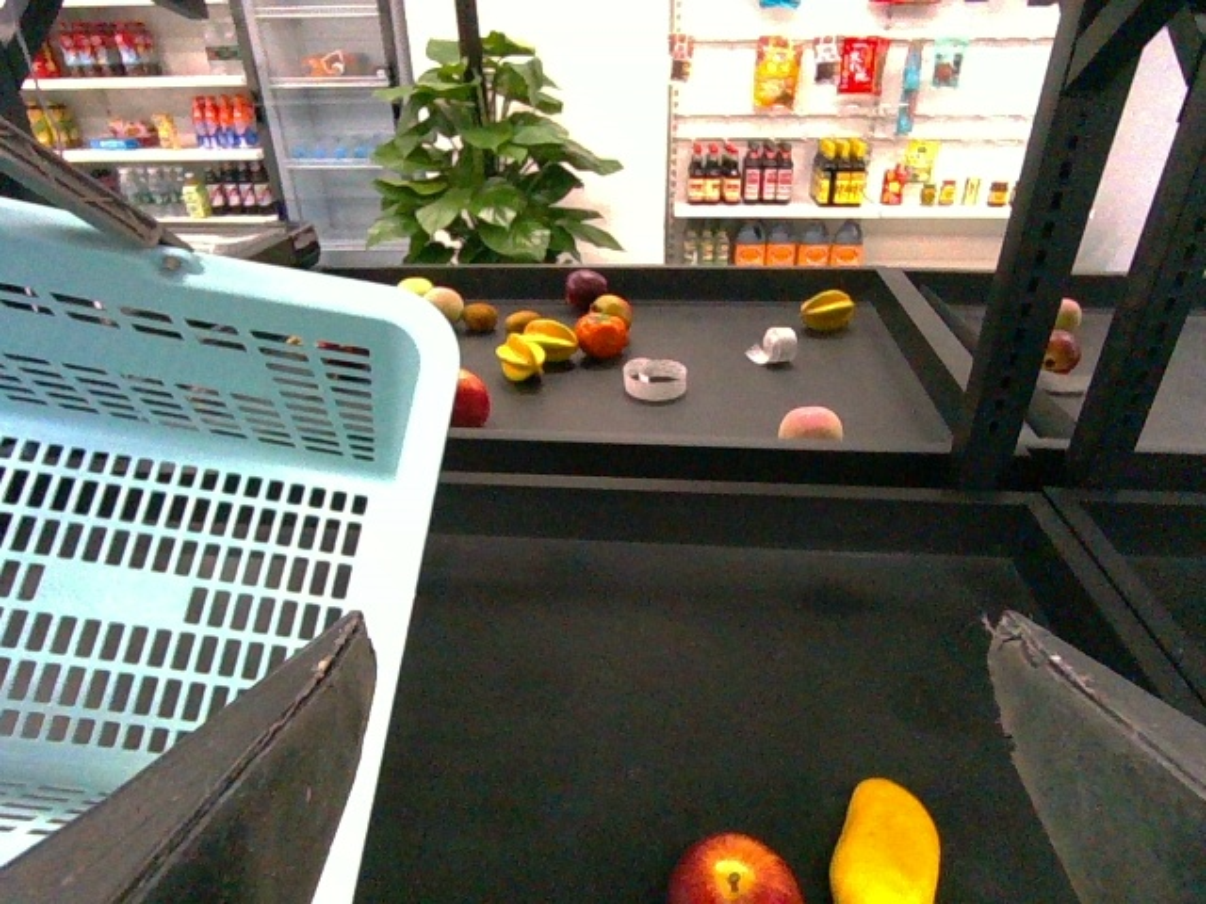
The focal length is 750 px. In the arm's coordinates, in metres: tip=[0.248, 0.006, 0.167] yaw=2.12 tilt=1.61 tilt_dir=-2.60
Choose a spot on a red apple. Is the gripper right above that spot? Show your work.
Red apple: at (730, 867)
Where the gripper would land: below the picture
Error right in the picture ≈ 0.057 m
Error up in the picture ≈ 0.203 m
Picture right, in the arm's axes = (cos(yaw), sin(yaw)) = (cos(2.12), sin(2.12)) = (-0.522, 0.853)
Picture up, in the arm's axes = (-sin(yaw), cos(yaw)) = (-0.853, -0.522)
Move = error right · picture right + error up · picture up = 0.057 · (-0.522, 0.853) + 0.203 · (-0.853, -0.522) = (-0.203, -0.057) m
Goal = tip + move = (0.248, 0.006) + (-0.203, -0.057) = (0.045, -0.051) m
Length of the move = √((-0.203)² + (-0.057)²) = 0.211 m
Lined up (within 0.02 m)? 0.211 ≥ 0.02, so no
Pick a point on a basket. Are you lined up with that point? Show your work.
Basket: at (223, 428)
Where the gripper would land: below the picture
Error right in the picture ≈ -0.229 m
Error up in the picture ≈ 0.306 m
Picture right, in the arm's axes = (cos(yaw), sin(yaw)) = (cos(2.12), sin(2.12)) = (-0.522, 0.853)
Picture up, in the arm's axes = (-sin(yaw), cos(yaw)) = (-0.853, -0.522)
Move = error right · picture right + error up · picture up = -0.229 · (-0.522, 0.853) + 0.306 · (-0.853, -0.522) = (-0.141, -0.355) m
Goal = tip + move = (0.248, 0.006) + (-0.141, -0.355) = (0.107, -0.349) m
Length of the move = √((-0.141)² + (-0.355)²) = 0.382 m
Lined up (within 0.02 m)? 0.382 ≥ 0.02, so no
